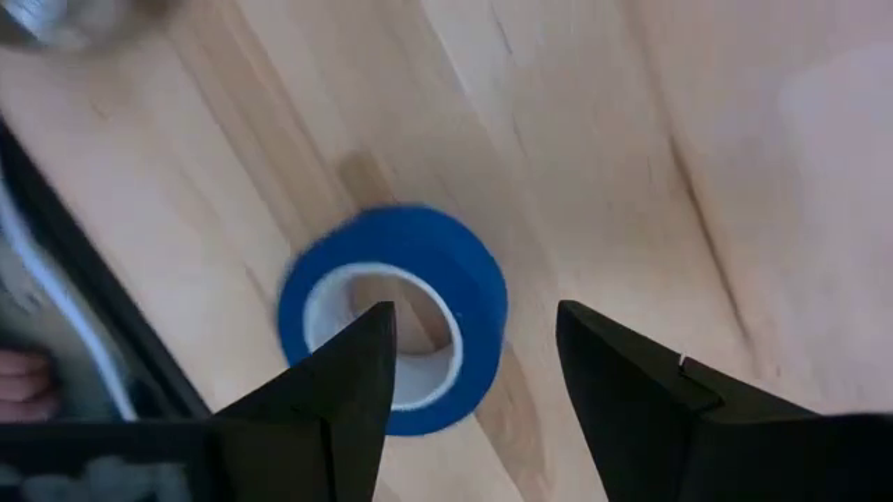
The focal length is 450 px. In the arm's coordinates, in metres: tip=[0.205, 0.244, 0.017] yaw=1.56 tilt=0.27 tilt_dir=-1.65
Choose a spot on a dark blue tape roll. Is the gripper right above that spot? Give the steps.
Dark blue tape roll: pixel (394, 320)
Where the gripper would land: (507, 283)
Gap right in the image ~ -0.018 m
Gap up in the image ~ 0.008 m (measured parallel to the ground, though from here the point appears below the landing spot)
Image right, in the arm's axes = (cos(yaw), sin(yaw)) = (cos(1.56), sin(1.56)) = (0.011, 1.000)
Image up, in the arm's axes = (-sin(yaw), cos(yaw)) = (-1.000, 0.011)
Move = gap right * image right + gap up * image up = -0.018 * (0.011, 1.000) + 0.008 * (-1.000, 0.011) = (-0.008, -0.018) m
New position = tip + move = (0.205, 0.244) + (-0.008, -0.018) = (0.197, 0.226) m
Length of the move = sqrt((-0.008)**2 + (-0.018)**2) = 0.01970 m
Lined up (within 0.02 m)? 0.01970 < 0.02, so yes
